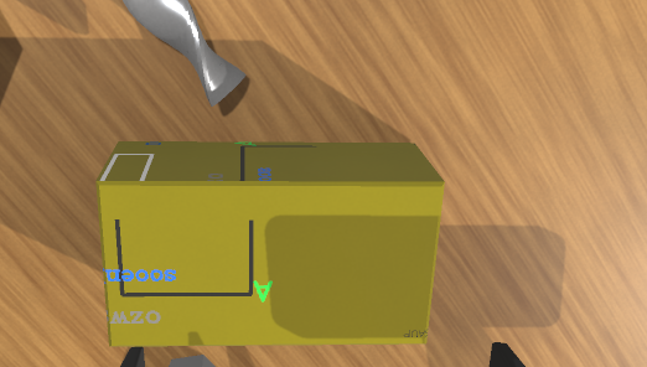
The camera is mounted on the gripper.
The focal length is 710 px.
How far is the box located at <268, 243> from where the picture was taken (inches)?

6.2

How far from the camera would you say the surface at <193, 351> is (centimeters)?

20.0

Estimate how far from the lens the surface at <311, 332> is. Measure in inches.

6.5

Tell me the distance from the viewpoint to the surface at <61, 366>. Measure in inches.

7.8

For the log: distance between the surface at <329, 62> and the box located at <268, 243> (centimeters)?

4.9

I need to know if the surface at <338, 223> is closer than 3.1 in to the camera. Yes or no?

No.

